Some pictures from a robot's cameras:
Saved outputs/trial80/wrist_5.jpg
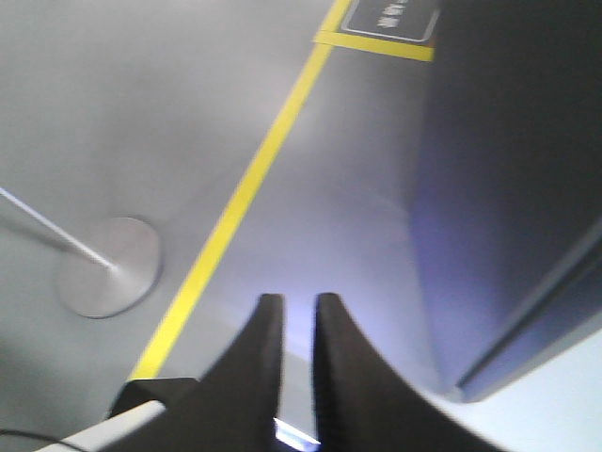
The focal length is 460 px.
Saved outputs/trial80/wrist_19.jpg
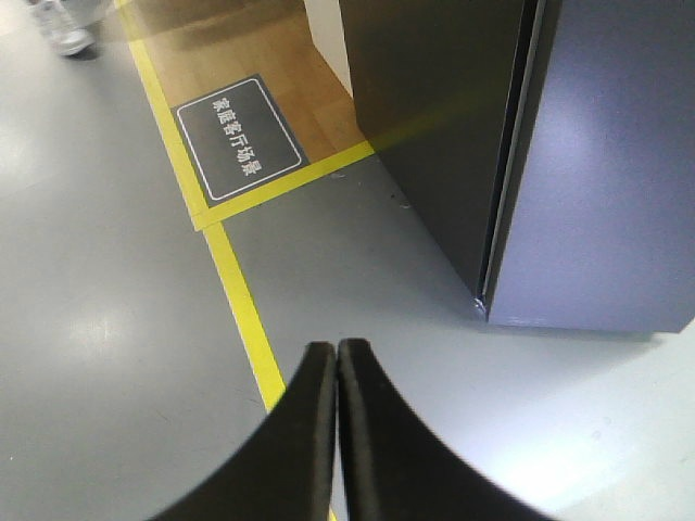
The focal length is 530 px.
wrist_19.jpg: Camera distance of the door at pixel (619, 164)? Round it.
0.7 meters.
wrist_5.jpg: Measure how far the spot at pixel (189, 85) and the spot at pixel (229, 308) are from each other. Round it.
It's about 0.8 meters.
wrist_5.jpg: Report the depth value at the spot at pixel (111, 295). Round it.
It's 1.2 meters away.
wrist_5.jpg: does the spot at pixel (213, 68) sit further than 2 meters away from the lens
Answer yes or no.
no
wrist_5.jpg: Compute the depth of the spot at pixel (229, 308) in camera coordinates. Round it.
It's roughly 1.1 meters from the lens.
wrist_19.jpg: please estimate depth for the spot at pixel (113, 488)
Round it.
Estimated at 1.1 meters.
